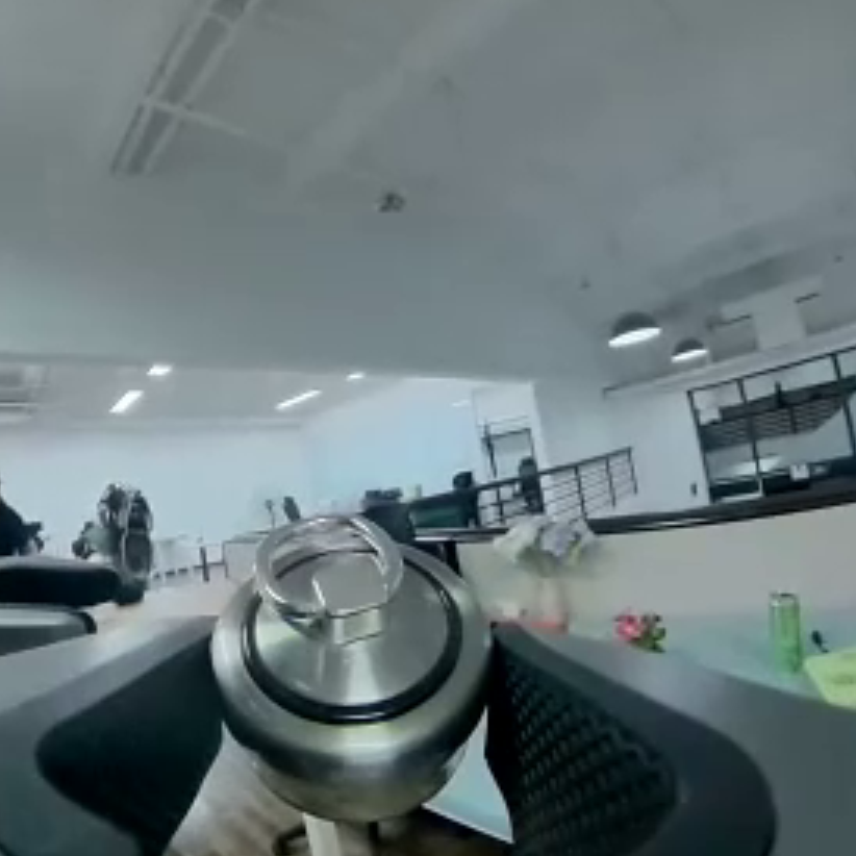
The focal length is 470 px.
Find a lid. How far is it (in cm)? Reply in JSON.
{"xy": [351, 635], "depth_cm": 8.6}
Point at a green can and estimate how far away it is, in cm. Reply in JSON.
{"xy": [776, 613], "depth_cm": 64.4}
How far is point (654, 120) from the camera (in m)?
3.02
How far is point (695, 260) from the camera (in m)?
5.11
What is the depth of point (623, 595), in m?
1.14
